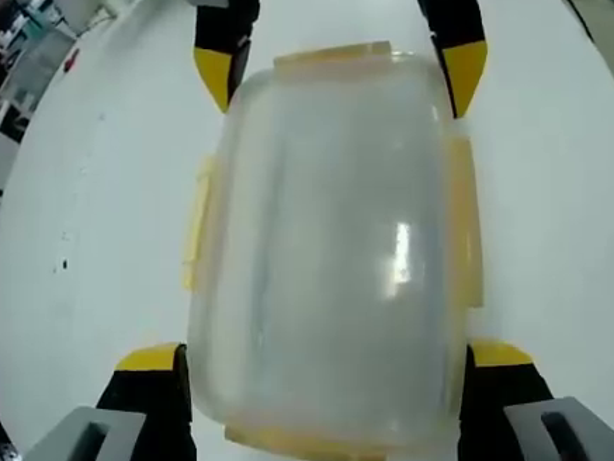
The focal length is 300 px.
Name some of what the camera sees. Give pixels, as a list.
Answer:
- clear plastic food container (330, 264)

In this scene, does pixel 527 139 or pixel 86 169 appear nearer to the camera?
pixel 527 139

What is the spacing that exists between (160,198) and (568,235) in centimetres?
30.9

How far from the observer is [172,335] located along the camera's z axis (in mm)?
198

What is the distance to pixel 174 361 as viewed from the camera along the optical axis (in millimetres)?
88

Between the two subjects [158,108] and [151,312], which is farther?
[158,108]

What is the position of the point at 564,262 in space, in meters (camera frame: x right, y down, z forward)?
(0.155, 0.023, 0.130)

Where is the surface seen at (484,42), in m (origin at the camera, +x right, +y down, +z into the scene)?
(0.074, -0.077, 0.090)

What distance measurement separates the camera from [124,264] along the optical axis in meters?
0.232

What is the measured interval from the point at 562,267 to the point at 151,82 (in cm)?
44.6

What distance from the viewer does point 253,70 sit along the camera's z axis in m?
0.248

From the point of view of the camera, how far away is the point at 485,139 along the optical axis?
166mm

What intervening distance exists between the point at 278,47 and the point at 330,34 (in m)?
0.052

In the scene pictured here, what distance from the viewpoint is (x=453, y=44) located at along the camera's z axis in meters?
0.096

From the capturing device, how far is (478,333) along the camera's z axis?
0.140m

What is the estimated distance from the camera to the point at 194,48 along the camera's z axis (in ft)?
0.384

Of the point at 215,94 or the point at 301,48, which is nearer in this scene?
the point at 215,94

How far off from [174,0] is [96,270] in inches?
19.14
